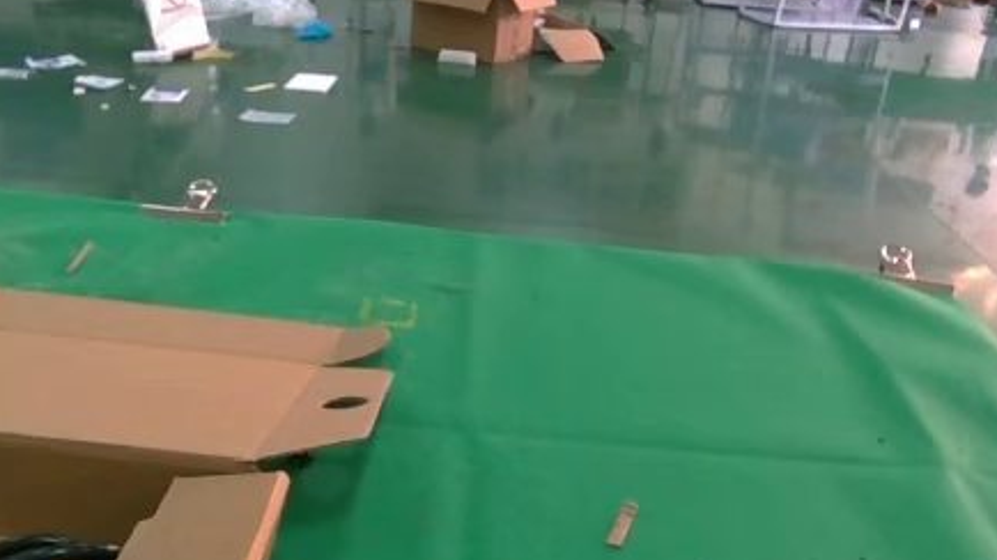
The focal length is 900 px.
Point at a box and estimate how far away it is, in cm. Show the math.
Location: (481, 14)
Endpoints: (412, 10), (534, 21)
Apparent span = √((534 - 412)² + (21 - 10)²) = 122 px
Actual span ≈ 56.9 cm
Depth = focal length · actual span / apparent span = 900 · 56.9 / 122 = 419.8 cm
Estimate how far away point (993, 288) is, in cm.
242.2
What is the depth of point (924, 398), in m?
0.562
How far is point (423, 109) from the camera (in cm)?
352.2
